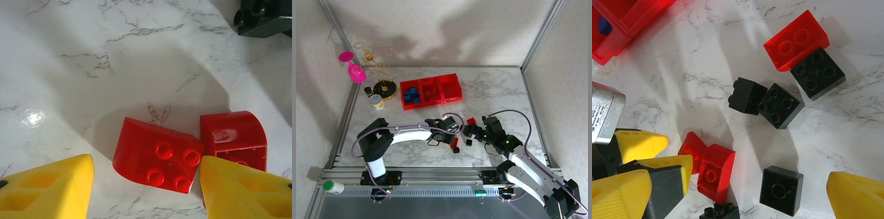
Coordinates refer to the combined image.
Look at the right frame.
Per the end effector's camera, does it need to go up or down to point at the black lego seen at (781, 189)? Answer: Down.
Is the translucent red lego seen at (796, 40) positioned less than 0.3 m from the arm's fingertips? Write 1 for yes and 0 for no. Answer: 1
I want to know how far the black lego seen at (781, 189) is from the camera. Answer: 0.154 m.
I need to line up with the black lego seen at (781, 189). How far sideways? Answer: 0.037 m right.
